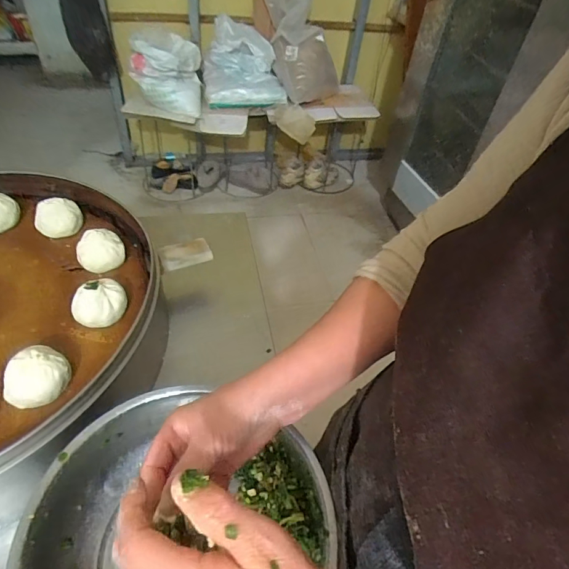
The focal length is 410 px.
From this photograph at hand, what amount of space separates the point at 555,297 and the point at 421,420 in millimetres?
88

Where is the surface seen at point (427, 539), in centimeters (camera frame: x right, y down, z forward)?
(6.5, 11.6, 18.8)

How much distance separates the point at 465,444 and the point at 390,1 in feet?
6.797

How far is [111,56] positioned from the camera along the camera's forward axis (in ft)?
5.892

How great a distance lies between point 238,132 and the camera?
5.989 feet

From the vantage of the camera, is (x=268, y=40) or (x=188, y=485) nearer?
(x=188, y=485)

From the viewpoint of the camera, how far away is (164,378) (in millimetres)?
544

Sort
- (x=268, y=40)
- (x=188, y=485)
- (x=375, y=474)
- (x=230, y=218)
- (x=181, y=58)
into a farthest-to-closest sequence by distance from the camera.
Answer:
1. (x=268, y=40)
2. (x=181, y=58)
3. (x=230, y=218)
4. (x=375, y=474)
5. (x=188, y=485)

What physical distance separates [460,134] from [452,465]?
179.3 cm

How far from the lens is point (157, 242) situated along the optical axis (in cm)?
72.2

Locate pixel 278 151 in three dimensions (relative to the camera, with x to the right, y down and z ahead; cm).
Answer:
(-3.5, -71.3, 221.2)

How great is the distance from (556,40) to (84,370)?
133.9 centimetres

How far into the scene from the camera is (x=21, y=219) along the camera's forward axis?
23.96 inches

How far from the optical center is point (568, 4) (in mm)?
1021

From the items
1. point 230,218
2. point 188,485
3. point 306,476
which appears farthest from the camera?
point 230,218

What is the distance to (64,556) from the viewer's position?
36.5 cm

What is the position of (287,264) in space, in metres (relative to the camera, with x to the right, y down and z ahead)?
(0.015, -0.087, 1.795)

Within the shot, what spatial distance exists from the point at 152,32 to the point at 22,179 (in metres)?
1.178

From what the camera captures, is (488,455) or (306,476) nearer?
(488,455)

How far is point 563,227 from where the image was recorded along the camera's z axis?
6.58 inches

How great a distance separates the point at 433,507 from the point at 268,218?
184.2 cm

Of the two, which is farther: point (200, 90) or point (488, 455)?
point (200, 90)

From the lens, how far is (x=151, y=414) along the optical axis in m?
0.428
